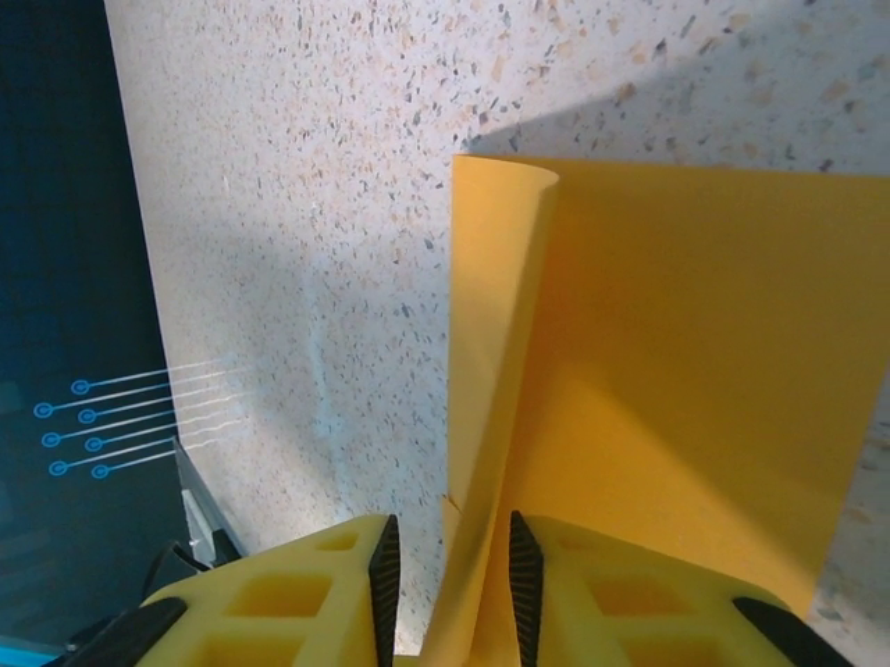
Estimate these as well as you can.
Lining the jaws up with the thin creased orange paper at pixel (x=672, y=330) requires a translation of 4 cm to the right and 3 cm up.
Along where the gripper points, the separation between its tips and the thin creased orange paper is 2 cm.
